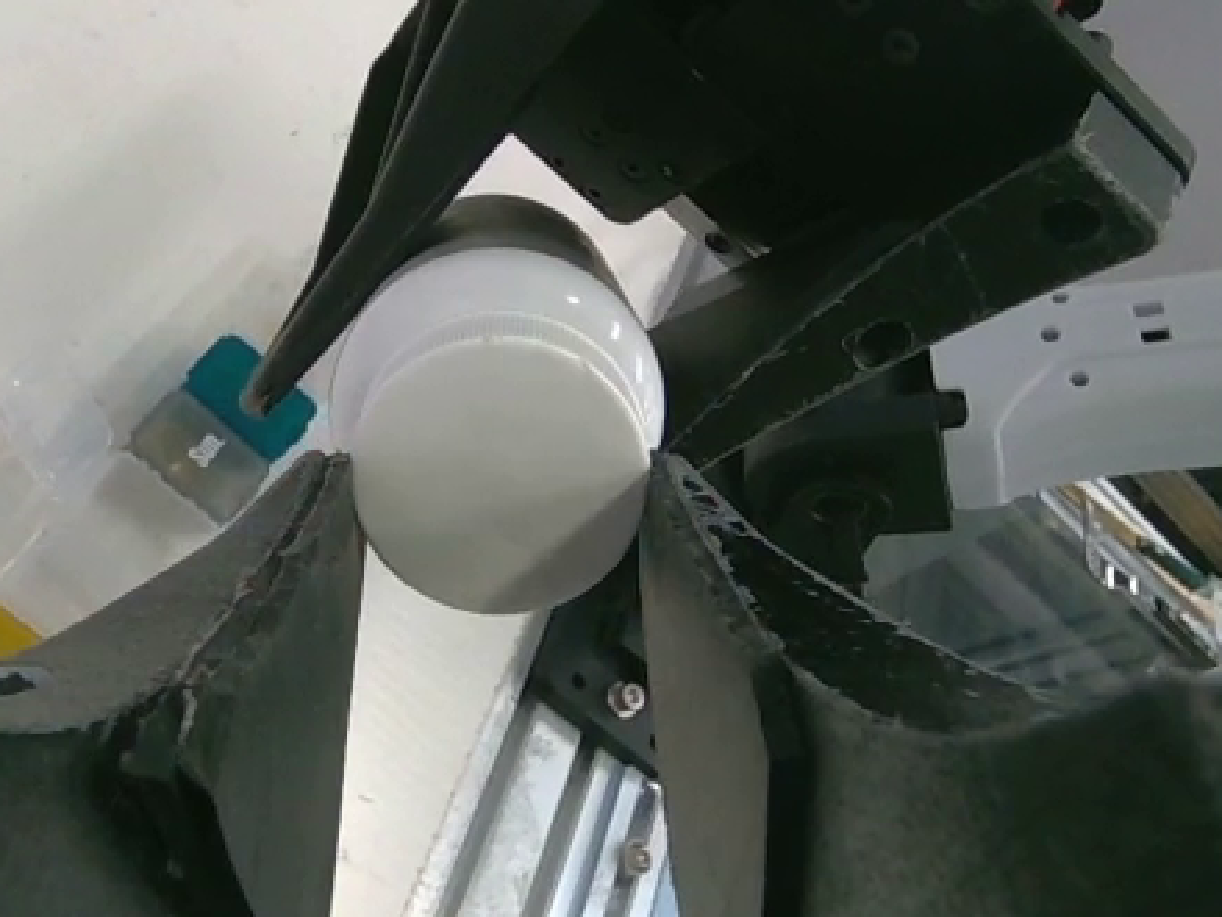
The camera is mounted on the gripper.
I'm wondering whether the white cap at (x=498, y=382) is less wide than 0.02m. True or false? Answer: false
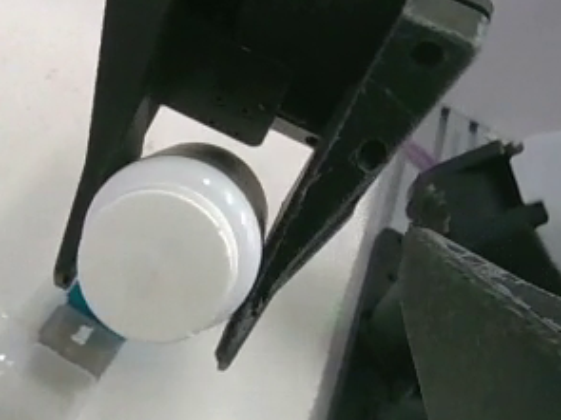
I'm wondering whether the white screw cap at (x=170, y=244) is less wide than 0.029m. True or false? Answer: false
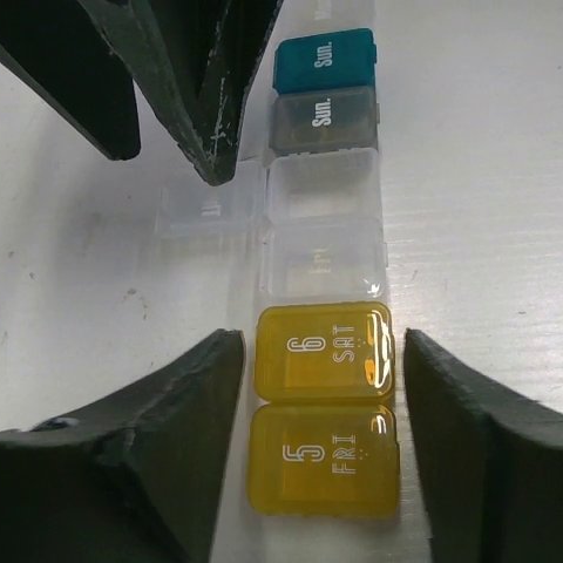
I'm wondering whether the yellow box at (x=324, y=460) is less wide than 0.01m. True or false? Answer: false
